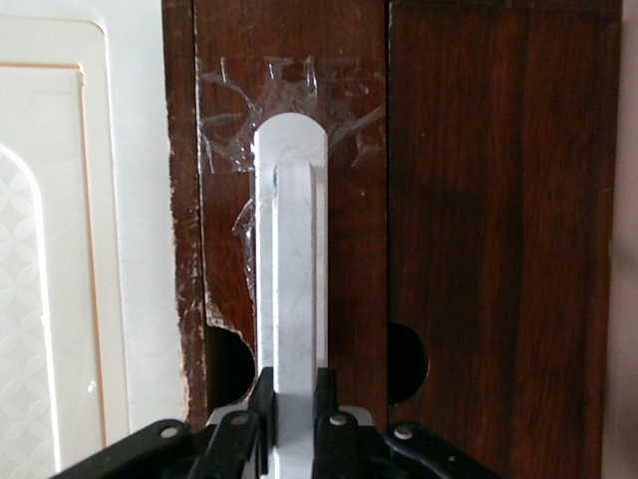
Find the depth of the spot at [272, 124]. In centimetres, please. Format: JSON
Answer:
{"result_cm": 15.6}
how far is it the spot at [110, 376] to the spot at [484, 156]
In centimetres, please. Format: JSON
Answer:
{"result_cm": 20.7}
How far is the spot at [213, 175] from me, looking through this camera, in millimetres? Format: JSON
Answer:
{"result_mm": 168}
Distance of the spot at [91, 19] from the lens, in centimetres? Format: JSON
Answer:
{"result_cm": 16.9}
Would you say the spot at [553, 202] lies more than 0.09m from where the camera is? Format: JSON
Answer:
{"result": true}
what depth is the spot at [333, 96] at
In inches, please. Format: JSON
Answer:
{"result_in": 6.7}
